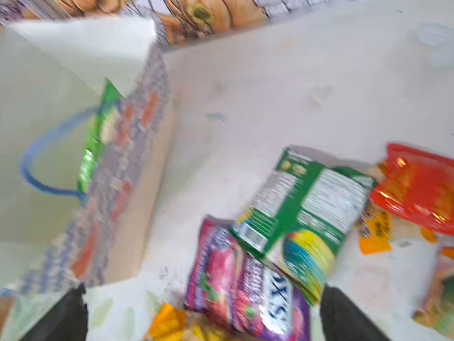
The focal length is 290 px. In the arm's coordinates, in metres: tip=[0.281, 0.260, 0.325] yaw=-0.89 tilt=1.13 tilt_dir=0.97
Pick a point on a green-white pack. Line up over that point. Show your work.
Green-white pack: at (302, 214)
Going straight down, the gripper lands at: (345, 332)
Gap right in the picture ≈ -0.013 m
Gap up in the picture ≈ 0.113 m
Picture right, in the arm's axes = (cos(yaw), sin(yaw)) = (cos(-0.89), sin(-0.89)) = (0.629, -0.777)
Picture up, in the arm's axes = (-sin(yaw), cos(yaw)) = (0.777, 0.629)
Move = gap right × picture right + gap up × picture up = -0.013 × (0.629, -0.777) + 0.113 × (0.777, 0.629) = (0.080, 0.081) m
New position = tip + move = (0.281, 0.260) + (0.080, 0.081) = (0.361, 0.341) m
Distance to move = √(0.080² + 0.081²) = 0.114 m
Lined up to begin with (within 0.02 m)? 0.114 ≥ 0.02, so no
